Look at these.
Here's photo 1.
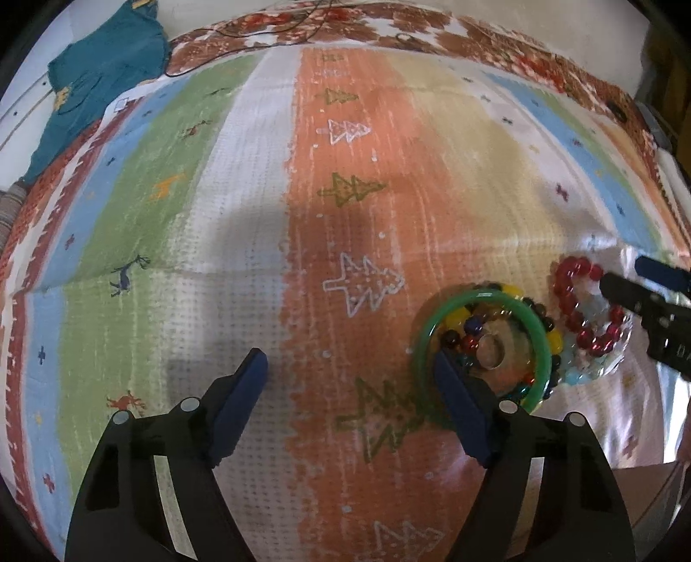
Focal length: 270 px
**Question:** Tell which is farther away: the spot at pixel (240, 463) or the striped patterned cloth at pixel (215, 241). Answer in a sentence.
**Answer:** The striped patterned cloth at pixel (215, 241) is more distant.

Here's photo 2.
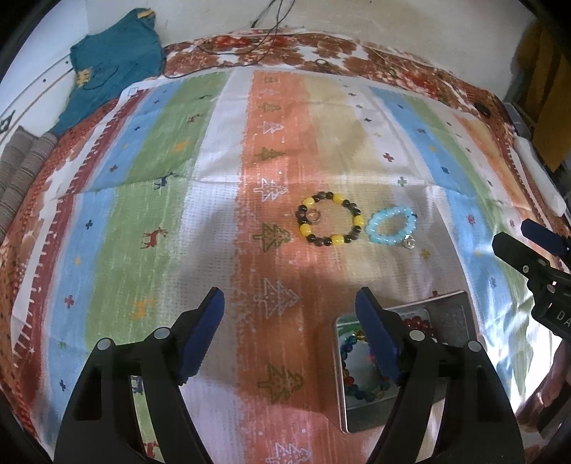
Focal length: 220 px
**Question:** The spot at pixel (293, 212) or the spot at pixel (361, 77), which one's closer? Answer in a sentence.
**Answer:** The spot at pixel (293, 212) is closer.

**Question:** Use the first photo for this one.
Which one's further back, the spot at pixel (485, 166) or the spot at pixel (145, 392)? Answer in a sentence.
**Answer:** The farther one is the spot at pixel (485, 166).

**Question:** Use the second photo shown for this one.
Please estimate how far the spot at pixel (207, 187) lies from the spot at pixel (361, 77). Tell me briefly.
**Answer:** Close to 0.582 m.

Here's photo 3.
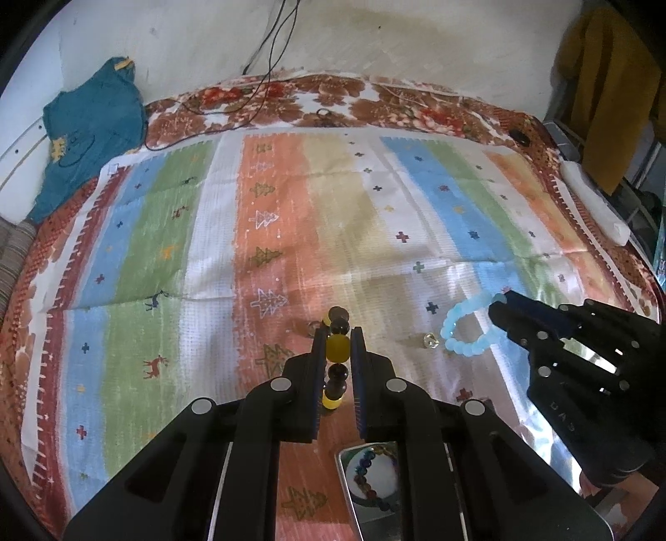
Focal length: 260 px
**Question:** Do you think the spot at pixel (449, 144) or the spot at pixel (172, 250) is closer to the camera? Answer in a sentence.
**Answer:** It looks like the spot at pixel (172, 250) is nearer.

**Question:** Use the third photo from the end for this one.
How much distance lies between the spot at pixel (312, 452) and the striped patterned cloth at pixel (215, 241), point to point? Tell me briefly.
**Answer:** About 0.120 m.

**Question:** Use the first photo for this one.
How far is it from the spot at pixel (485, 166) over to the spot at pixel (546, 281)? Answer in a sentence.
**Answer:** My estimate is 0.101 m.

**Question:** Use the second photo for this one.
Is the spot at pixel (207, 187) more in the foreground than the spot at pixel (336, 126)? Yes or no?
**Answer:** yes

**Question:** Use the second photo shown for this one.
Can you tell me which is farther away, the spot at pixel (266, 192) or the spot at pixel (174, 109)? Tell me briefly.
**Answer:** Farther: the spot at pixel (174, 109)

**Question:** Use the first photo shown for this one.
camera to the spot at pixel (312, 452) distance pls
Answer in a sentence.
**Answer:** I'd say 0.095 m.

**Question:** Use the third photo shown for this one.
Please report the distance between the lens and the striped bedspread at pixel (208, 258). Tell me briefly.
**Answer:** About 0.298 m from the camera.

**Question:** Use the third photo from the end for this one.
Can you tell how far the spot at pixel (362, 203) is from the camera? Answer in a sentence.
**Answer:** The camera is 0.153 m from the spot at pixel (362, 203).

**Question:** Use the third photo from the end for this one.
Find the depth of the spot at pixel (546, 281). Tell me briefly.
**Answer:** About 0.135 m from the camera.

